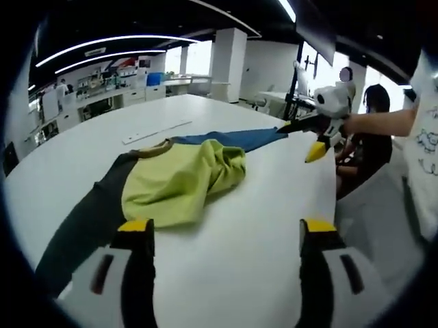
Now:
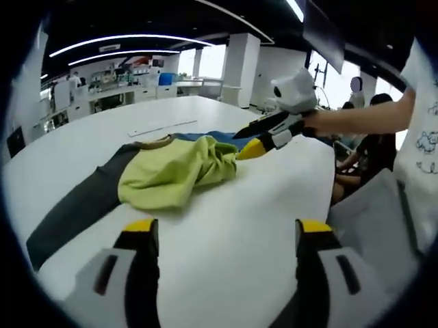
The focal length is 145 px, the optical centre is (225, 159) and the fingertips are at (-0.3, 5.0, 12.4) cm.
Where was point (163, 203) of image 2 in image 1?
[175, 218]
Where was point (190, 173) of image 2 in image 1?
[200, 183]
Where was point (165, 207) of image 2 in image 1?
[178, 223]
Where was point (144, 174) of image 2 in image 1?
[148, 187]
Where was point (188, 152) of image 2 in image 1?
[194, 160]
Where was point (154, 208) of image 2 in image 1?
[166, 225]
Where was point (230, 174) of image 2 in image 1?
[239, 179]
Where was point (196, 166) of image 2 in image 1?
[205, 174]
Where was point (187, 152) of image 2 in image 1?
[192, 160]
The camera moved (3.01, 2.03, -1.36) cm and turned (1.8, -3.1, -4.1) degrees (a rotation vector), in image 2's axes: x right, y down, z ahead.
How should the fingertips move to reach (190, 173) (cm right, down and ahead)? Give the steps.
In image 1: (200, 183)
Lens distortion: small
Corrected for the turn = (200, 183) rotated by (-1.8, 3.1, 4.1) degrees = (206, 186)
Disparity in x = 206 - 190 = 16 px
Pixels from centre = 206 - 225 = -19 px
Depth = (focal length * move right - pixels from centre * move ahead) / disparity = (145 * 3.01 - (-19) * (-1.36)) / 16 = (436.45 - 25.84) / 16 = 410.61 / 16 = 25.7 cm
Right of the camera = (x - centre x) * depth / focal length = (190 - 225) * 25.7 / 145 = -6.2 cm
Down from the camera = (y - centre y) * depth / focal length = (173 - 159) * 25.7 / 145 = 2.5 cm
Offset = (right, down, depth) - fingertips = (-6.2, 2.5, 25.7) - (-0.3, 5.0, 12.4) = (-5.9, -2.5, 13.3) cm
Between the fingers? no
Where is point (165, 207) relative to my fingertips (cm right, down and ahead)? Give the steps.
In image 1: (178, 223)
Lens distortion: too large to triangulate
Estimated depth: about 20.8 cm
Right of the camera: about -9.6 cm
Down from the camera: about 7.6 cm
Offset = (right, down, depth) - fingertips = (-9.6, 7.6, 20.8) - (-0.3, 5.0, 12.4) = (-9.3, 2.6, 8.4) cm
Between the fingers? no
